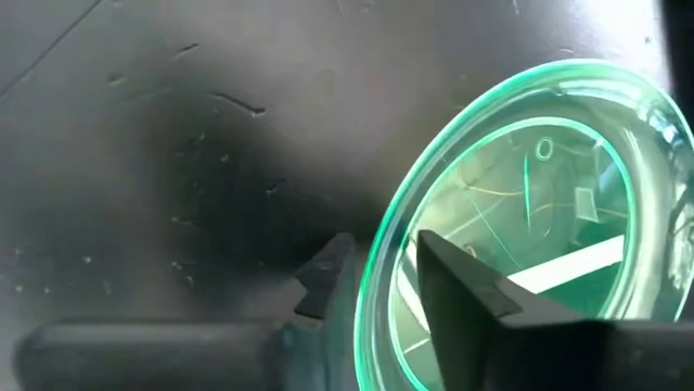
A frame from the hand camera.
Input: What forward advance puts the fingertips level with the small green translucent plate at x=542, y=196? A rough figure will do.
Output: Estimated 2 cm.
Input: Give the horizontal offset in the image from the fingertips to the small green translucent plate at x=542, y=196. A rough figure will do.
Output: Roughly 6 cm to the right for the small green translucent plate at x=542, y=196.
Input: In the end effector frame, what up/down move lines me up with the small green translucent plate at x=542, y=196? A rough figure will do.
Output: Offset is 1 cm up.
